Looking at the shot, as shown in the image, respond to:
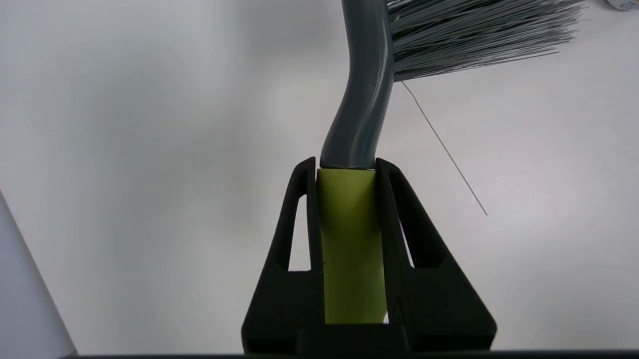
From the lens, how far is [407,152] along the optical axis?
0.276 meters

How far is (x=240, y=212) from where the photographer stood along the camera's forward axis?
0.296 meters

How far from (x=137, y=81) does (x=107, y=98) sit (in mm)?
34

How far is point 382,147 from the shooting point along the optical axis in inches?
10.91

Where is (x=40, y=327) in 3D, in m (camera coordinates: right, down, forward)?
(-0.285, 0.144, 0.320)

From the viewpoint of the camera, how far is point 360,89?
10.6 cm

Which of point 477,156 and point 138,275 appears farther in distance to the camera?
point 138,275

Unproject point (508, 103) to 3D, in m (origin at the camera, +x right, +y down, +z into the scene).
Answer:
(0.152, -0.066, 0.264)

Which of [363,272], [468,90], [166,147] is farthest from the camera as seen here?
[166,147]

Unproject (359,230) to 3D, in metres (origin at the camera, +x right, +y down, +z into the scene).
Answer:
(0.012, 0.016, 0.107)

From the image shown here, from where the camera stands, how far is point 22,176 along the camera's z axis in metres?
0.312

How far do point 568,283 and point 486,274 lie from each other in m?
0.069

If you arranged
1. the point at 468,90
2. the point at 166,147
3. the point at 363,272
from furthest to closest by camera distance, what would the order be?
the point at 166,147
the point at 468,90
the point at 363,272

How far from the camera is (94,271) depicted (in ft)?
1.042

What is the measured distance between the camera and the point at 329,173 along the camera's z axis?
0.354ft

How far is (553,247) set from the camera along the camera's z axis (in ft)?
0.901

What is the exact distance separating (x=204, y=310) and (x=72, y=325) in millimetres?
145

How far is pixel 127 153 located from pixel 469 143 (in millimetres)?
308

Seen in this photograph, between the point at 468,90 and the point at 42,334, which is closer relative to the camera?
the point at 468,90

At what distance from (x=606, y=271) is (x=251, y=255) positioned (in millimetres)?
311

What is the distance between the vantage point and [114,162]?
0.989 feet

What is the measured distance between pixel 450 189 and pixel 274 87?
0.578 ft

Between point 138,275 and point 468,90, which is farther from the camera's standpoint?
point 138,275
